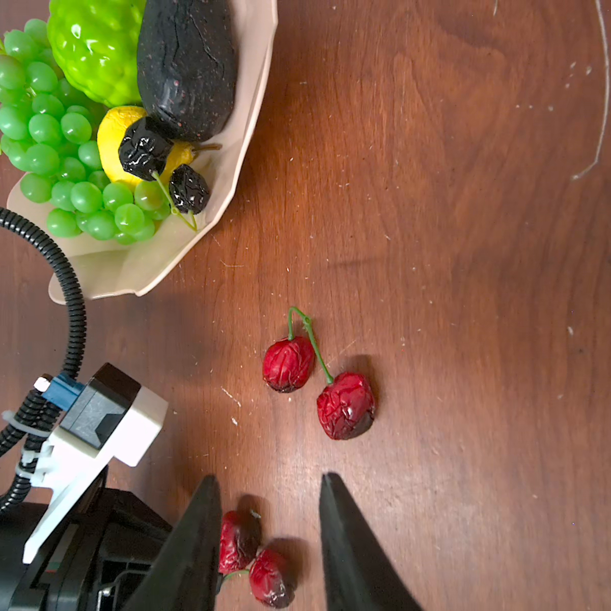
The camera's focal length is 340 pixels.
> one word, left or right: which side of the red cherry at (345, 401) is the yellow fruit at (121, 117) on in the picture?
left
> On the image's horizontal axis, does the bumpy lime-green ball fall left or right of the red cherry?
left
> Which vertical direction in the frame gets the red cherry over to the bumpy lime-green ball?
up
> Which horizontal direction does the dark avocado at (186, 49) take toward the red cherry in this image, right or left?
right
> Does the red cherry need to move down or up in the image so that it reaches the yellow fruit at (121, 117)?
up
